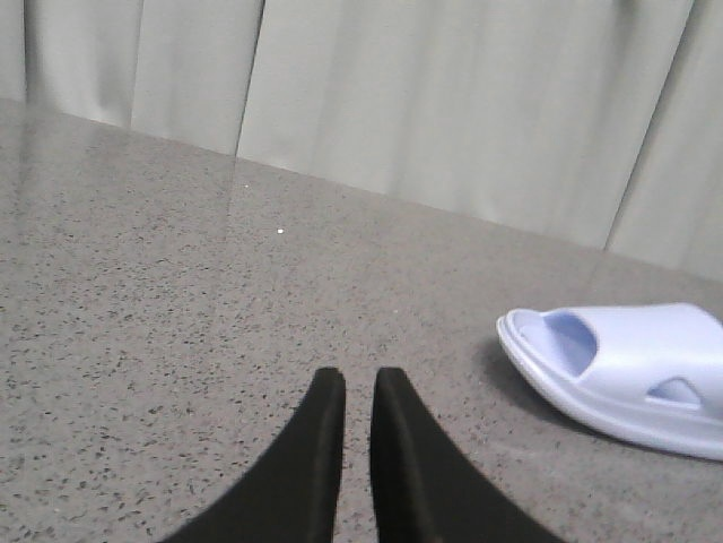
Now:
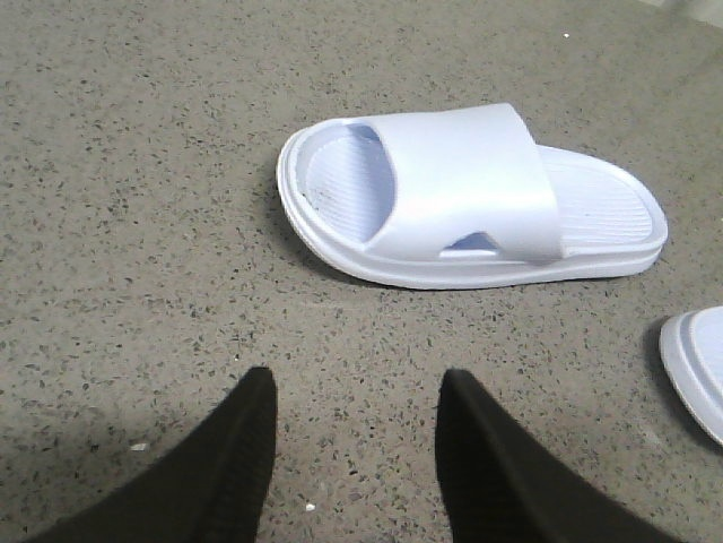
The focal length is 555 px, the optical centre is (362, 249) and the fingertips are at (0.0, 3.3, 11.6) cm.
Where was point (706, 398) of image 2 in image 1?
out of view
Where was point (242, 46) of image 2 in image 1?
[453, 283]
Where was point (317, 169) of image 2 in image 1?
[527, 333]
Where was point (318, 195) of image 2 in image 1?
[532, 343]
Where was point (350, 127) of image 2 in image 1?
[546, 319]
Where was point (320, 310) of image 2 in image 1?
[540, 438]
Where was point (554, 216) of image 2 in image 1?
out of view
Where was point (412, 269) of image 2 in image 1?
[621, 412]
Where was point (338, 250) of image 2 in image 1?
[554, 379]
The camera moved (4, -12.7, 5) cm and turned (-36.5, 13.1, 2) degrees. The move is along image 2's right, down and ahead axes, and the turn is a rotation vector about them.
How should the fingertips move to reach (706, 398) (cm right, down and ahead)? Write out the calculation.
Match in image 1: out of view, so can't triangulate
Estimated depth: about 27.2 cm
Right of the camera: about 16.7 cm
Down from the camera: about 7.2 cm
Offset = (right, down, depth) - fingertips = (16.7, 7.2, 27.2) - (0.0, 3.3, 11.6) = (16.7, 3.9, 15.6) cm
Between the fingers? no
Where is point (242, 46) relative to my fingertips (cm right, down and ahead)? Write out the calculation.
Match in image 1: (453, 283)
Lens distortion: small
With the camera's turn undone = (453, 283) rotated by (36.5, -13.1, -2) degrees = (320, -113)
Disparity in y = -113 - 46 = -159 px
Pixels from centre = -113 - 249 = -362 px
Depth = (focal length * move down - pixels from centre * move ahead) / disparity = (555 * (-12.7) - (-362) * 5) / (-159) = (-7048.5 - (-1810)) / (-159) = -5238.5 / (-159) = 32.9 cm
Right of the camera: about -7.1 cm
Down from the camera: about -11.9 cm
Offset = (right, down, depth) - fingertips = (-7.1, -11.9, 32.9) - (0.0, 3.3, 11.6) = (-7.1, -15.2, 21.3) cm
Between the fingers? no
